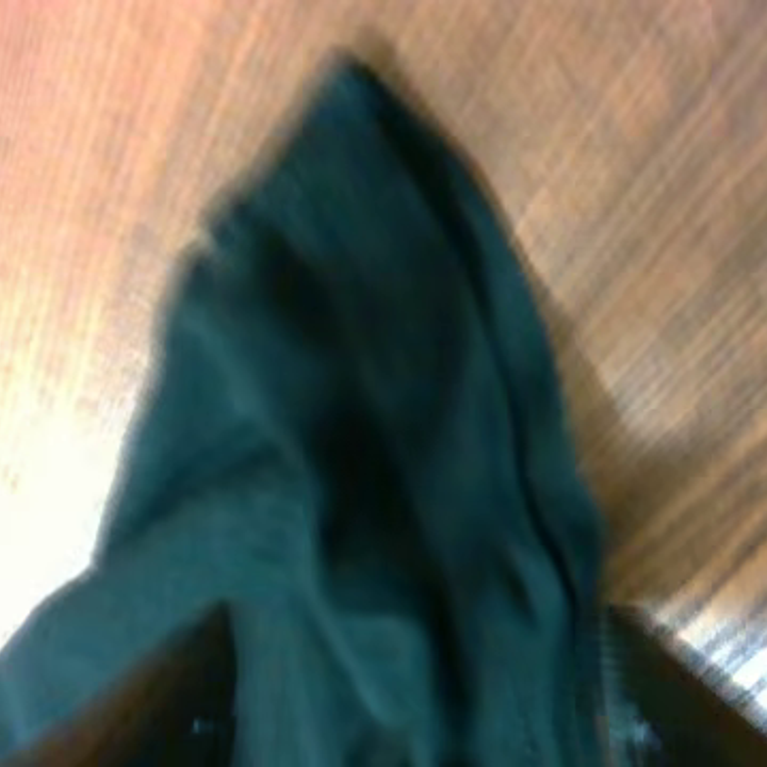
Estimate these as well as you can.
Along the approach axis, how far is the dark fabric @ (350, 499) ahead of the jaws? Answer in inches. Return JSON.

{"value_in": 1.1}

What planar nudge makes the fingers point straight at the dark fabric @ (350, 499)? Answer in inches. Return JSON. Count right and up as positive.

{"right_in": -0.6, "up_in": 0.1}

